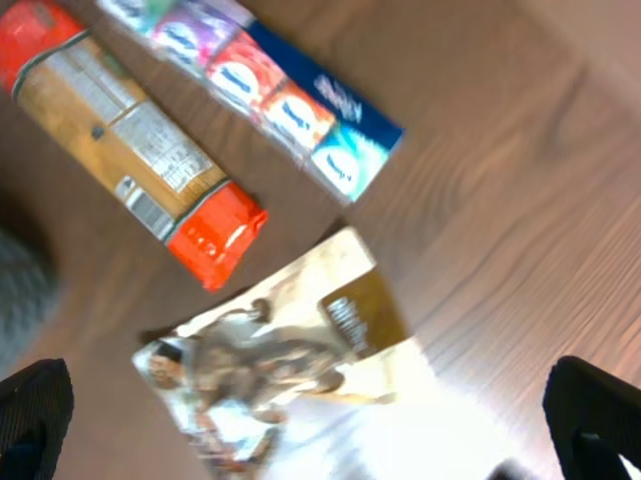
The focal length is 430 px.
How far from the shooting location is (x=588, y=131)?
1.393ft

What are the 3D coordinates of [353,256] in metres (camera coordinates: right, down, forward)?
(0.030, 0.015, 0.401)

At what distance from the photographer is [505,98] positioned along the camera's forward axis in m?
0.42

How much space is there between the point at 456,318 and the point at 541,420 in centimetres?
13.8

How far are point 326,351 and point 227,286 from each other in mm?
111

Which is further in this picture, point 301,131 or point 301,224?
point 301,224

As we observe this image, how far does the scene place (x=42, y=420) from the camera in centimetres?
8.7

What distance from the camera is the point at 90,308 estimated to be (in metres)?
0.40

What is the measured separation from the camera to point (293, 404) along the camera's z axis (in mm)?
418

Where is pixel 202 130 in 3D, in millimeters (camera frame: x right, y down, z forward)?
(-110, -103, 401)

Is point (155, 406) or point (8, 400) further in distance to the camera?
point (155, 406)

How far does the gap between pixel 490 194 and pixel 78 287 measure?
403 mm

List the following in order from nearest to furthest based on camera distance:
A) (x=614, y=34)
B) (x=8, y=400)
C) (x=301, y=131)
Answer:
(x=8, y=400)
(x=301, y=131)
(x=614, y=34)

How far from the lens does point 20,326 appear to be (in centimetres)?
34.5

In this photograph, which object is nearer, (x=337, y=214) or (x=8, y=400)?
(x=8, y=400)

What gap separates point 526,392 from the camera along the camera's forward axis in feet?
1.42

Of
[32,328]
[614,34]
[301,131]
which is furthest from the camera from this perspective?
[614,34]

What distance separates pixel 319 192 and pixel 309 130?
0.08 m

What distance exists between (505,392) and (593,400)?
1.289 ft

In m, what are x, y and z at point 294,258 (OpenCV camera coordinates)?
(-0.025, 0.017, 0.412)

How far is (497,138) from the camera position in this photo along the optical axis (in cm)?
41.9

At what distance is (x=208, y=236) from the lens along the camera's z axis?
371 mm

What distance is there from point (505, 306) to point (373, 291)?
0.14m
